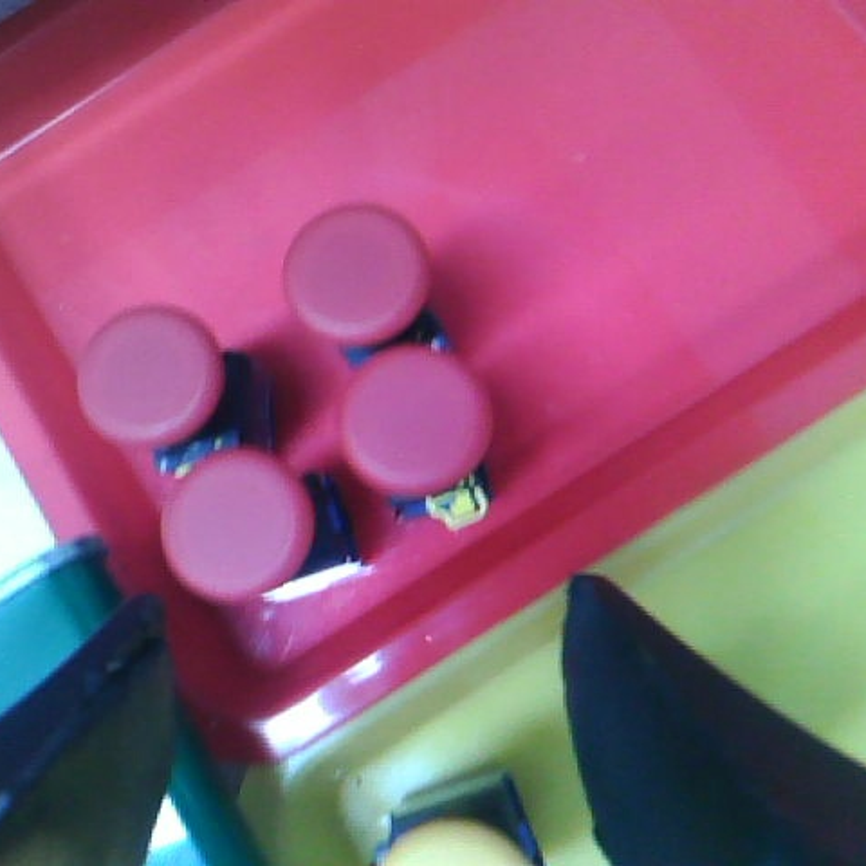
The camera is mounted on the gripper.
- Need depth of the red tray at pixel (673, 199) from the camera.
1: 29.4 centimetres
2: 54.5 centimetres
- 1
- How wide does the red button at pixel (417, 414) measure?
1: 6.6 centimetres
2: 3.6 centimetres
- 2
- how far between the red button at pixel (417, 414) and the yellow tray at pixel (798, 576)
1: 24.1 centimetres
2: 13.8 centimetres
- 2
- Which is nearer to us in this shot, the red button at pixel (417, 414) or the yellow tray at pixel (798, 576)?
1: the yellow tray
2: the red button
- 2
